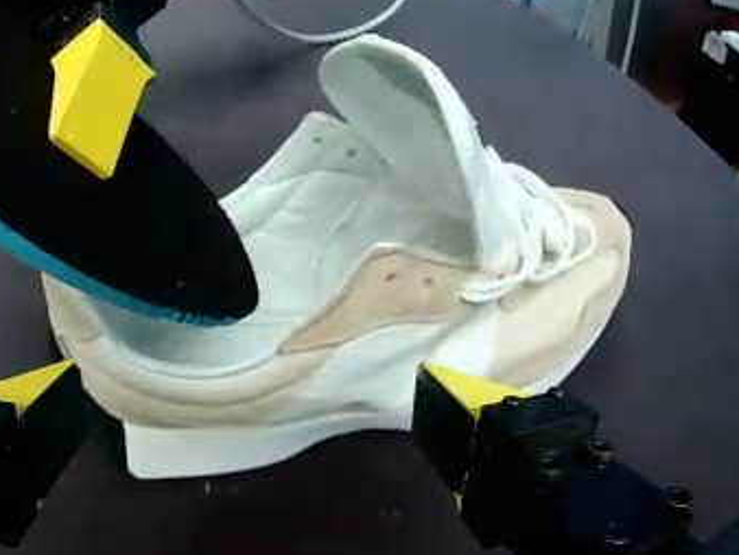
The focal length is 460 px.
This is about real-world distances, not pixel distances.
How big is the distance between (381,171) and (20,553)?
24.6 cm

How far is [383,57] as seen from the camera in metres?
0.125

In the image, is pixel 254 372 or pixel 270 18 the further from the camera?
pixel 270 18

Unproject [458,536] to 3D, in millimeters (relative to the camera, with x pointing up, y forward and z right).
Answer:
(-116, 183, 46)

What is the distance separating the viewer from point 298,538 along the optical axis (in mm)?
180

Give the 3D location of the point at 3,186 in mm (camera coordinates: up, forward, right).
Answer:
(14, 64, -66)

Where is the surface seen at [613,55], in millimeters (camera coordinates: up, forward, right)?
(875, 1673, 1140)

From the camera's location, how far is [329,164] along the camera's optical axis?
0.599 ft

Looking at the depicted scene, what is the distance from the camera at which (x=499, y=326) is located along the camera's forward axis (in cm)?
18.3

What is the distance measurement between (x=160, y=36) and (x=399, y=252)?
60.9 cm

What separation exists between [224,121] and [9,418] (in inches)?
14.77

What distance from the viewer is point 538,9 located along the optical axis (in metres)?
2.616

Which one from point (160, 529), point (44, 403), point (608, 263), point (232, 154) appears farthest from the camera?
point (232, 154)

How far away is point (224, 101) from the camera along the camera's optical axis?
409 millimetres

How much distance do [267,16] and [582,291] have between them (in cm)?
58.5

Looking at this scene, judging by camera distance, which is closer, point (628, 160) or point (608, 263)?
point (608, 263)

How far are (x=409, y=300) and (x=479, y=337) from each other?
0.049 m

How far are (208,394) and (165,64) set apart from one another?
48.6 centimetres

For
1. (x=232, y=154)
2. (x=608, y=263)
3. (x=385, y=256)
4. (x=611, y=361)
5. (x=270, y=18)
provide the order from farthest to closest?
(x=270, y=18) > (x=232, y=154) > (x=611, y=361) > (x=608, y=263) > (x=385, y=256)

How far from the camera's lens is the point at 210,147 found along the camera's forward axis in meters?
0.360

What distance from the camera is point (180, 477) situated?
191 mm

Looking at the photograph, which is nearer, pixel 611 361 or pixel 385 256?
pixel 385 256

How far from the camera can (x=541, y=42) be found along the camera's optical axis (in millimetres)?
524
